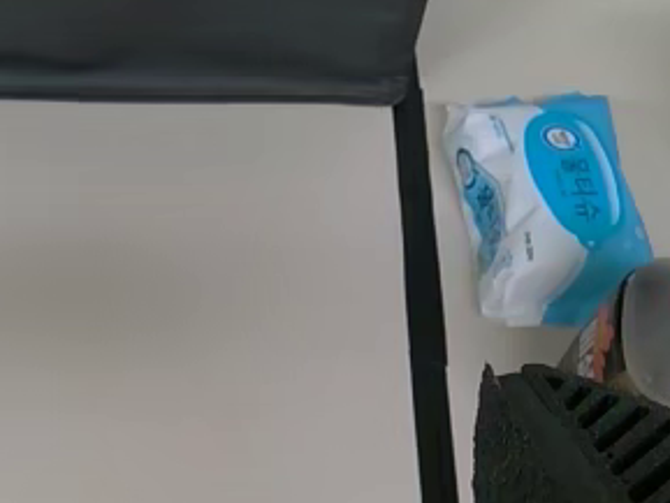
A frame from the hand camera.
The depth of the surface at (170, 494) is 42.3 cm.
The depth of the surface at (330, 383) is 46.3 cm.
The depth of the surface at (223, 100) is 54.2 cm.
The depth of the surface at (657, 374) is 35.7 cm.
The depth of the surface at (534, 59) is 59.2 cm.
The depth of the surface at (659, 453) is 9.2 cm.
